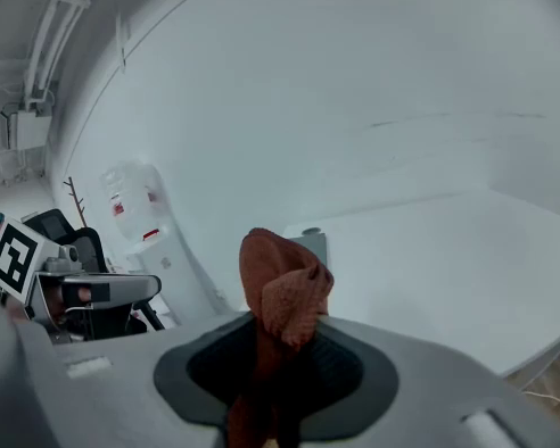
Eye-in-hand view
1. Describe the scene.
A gripper holds a bunched reddish-brown cloth in front of a plain white surface. On the left are a device with a black-and-white square marker, a dark chair and a clear bag with red markings. Pipes run along the ceiling at the top left.
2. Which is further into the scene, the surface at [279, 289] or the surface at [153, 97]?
the surface at [153, 97]
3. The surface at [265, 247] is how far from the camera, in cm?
11.8 cm
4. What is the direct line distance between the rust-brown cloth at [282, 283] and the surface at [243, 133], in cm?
77.3 cm
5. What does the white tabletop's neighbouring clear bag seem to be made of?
It seems to be made of clear plastic.
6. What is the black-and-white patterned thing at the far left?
A square fiducial marker
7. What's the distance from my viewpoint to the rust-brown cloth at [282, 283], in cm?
9.9 cm
